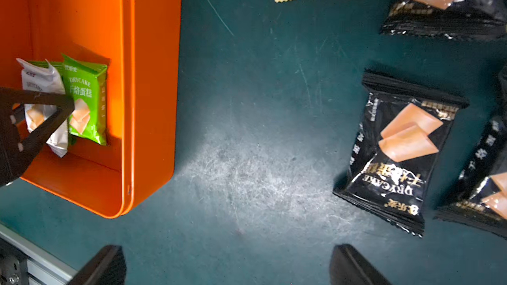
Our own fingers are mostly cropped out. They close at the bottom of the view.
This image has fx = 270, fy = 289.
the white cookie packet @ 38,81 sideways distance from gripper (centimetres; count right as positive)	-17.2
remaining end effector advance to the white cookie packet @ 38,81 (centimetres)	16.8
